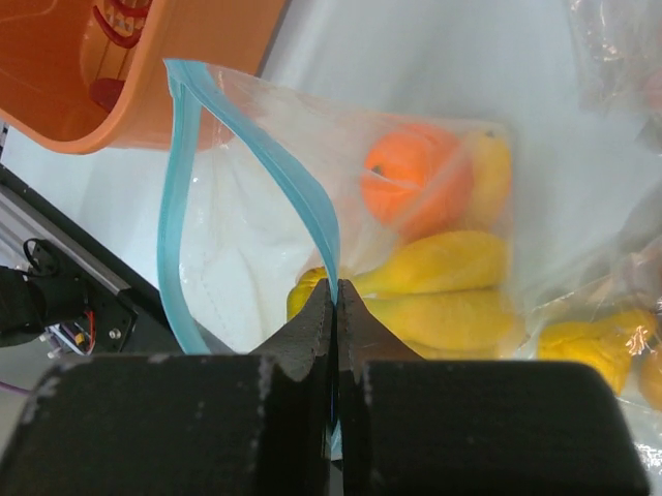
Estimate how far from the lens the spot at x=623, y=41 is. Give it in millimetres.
roughly 286 millimetres

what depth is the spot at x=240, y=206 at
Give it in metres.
roughly 0.424 metres

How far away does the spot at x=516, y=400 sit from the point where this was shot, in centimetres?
roughly 3.8 centimetres

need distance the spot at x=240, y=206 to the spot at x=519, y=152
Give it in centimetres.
roughly 27.0 centimetres

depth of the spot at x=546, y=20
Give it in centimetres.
roughly 31.0 centimetres

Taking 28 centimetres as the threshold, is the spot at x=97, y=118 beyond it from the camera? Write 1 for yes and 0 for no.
1

